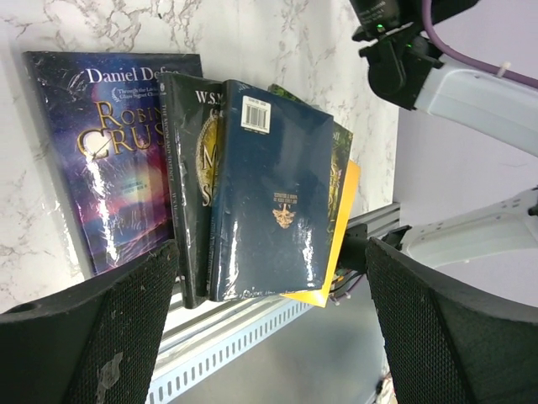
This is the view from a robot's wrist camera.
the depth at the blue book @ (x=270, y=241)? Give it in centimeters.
35.3 cm
